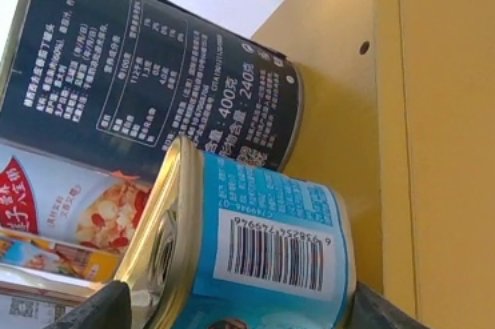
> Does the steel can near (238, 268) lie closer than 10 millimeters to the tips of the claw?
no
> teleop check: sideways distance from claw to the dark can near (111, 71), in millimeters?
42 left
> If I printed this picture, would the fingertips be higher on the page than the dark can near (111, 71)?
no
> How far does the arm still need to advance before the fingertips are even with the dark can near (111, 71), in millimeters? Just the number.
69
